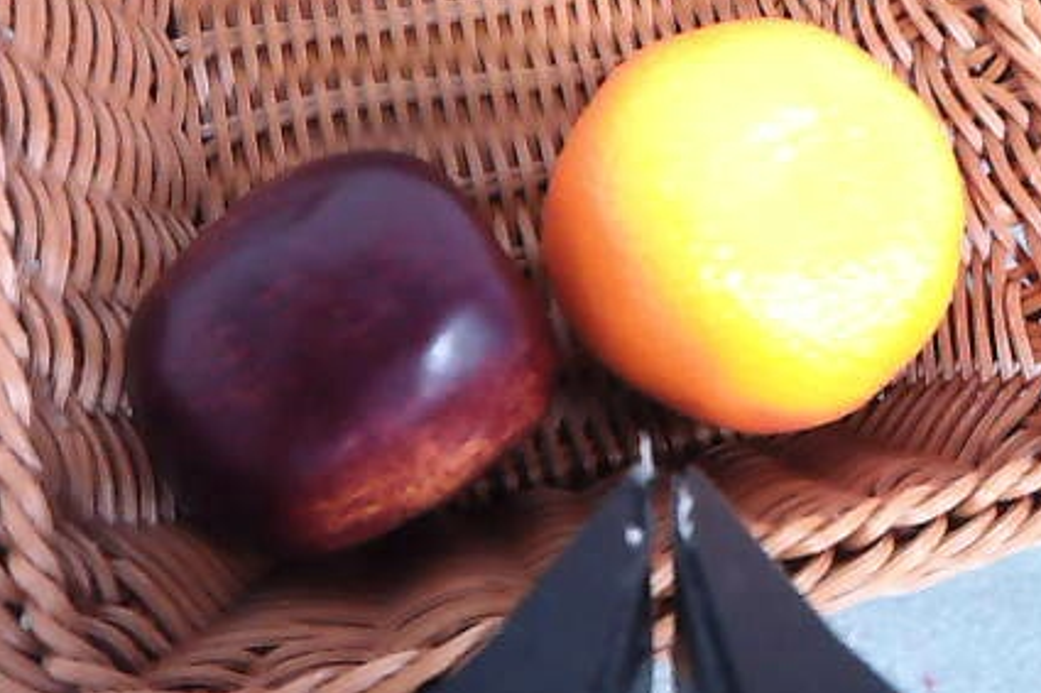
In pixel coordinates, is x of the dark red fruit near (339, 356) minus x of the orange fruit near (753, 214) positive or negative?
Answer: negative
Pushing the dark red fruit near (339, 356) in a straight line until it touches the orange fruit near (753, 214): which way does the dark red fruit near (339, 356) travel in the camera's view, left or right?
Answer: right
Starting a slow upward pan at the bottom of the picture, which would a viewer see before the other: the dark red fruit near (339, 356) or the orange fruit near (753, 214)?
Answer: the dark red fruit
